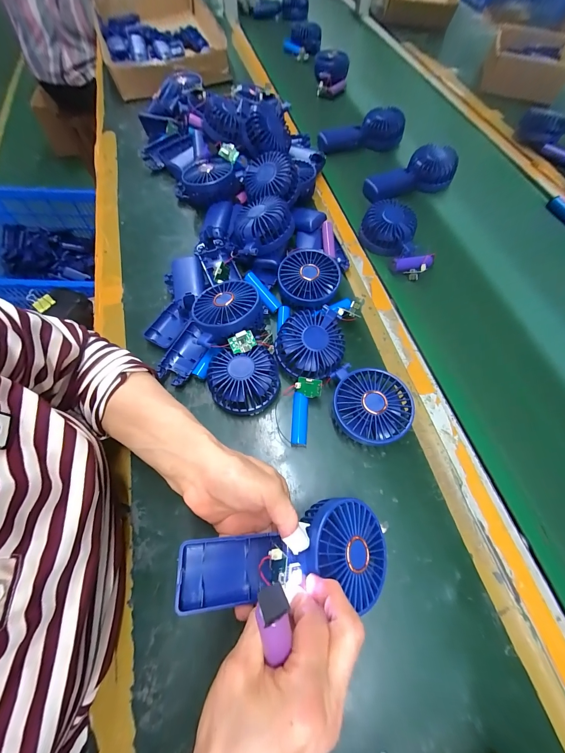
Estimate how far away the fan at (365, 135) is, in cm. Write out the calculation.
Edge pixels: (318, 133), (404, 129)
Actual size ≈ 17.4 cm
Size in the image = √((404 - 318)² + (133 - 129)²) = 86 px
Focal length ≈ 280 px
Distance = focal length · actual size / size in the image = 280 · 17.4 / 86 = 56.7 cm
